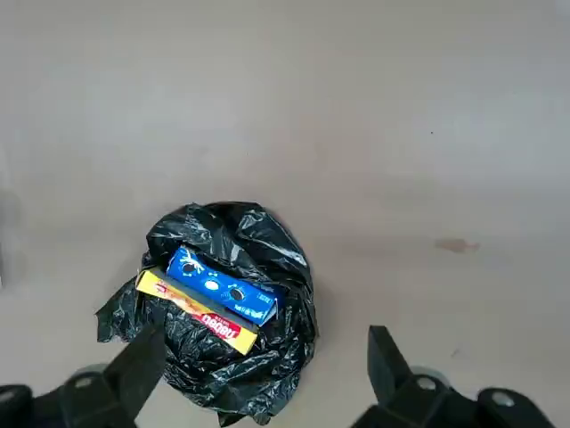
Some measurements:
Q1. Question for the scene: gripper goes 0.6 m ahead in its facing direction — is the blue packet still beyond it? Return a boolean.
A1. False

Q2. Question for the scene: gripper goes 0.59 m ahead in its facing direction — is the glossy black thin plastic bag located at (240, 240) still beyond it? Return a boolean.
A2. False

Q3. Is the glossy black thin plastic bag sitting left or right of the fingertips?
A3. left

Q4. left or right of the gripper, the blue packet?
A4. left

